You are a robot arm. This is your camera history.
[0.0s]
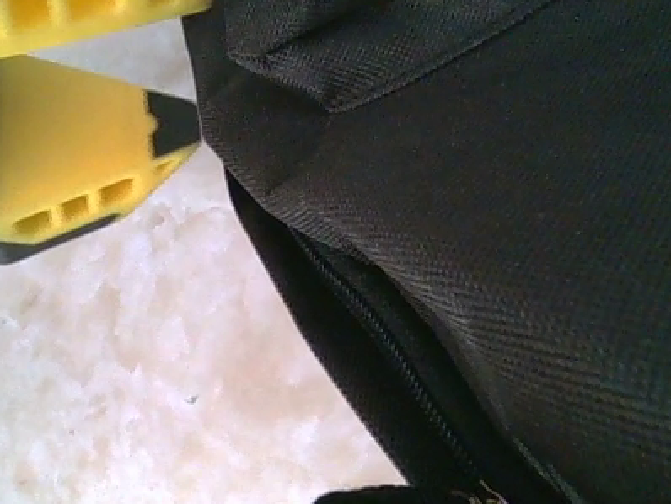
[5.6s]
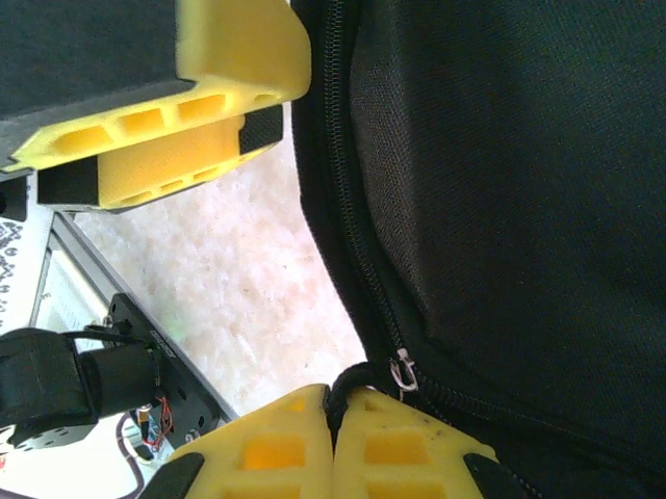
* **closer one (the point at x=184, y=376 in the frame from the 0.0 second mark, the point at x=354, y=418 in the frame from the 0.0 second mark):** The point at x=354, y=418 in the frame from the 0.0 second mark.
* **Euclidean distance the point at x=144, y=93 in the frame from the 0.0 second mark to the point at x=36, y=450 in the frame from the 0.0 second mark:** 0.260 m.
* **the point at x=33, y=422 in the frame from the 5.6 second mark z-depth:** 0.288 m.
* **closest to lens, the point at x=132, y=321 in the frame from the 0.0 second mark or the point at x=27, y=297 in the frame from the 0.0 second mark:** The point at x=132, y=321 in the frame from the 0.0 second mark.
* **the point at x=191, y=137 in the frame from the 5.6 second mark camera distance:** 0.126 m.
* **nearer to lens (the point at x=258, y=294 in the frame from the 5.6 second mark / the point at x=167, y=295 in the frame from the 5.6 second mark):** The point at x=258, y=294 in the frame from the 5.6 second mark.
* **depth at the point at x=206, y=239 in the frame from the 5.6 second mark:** 0.368 m.
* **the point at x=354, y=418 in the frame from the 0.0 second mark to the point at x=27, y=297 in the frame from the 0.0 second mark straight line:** 0.257 m.
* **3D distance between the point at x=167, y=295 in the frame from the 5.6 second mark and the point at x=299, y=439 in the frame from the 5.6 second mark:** 0.371 m.
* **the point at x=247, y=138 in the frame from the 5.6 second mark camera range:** 0.132 m.
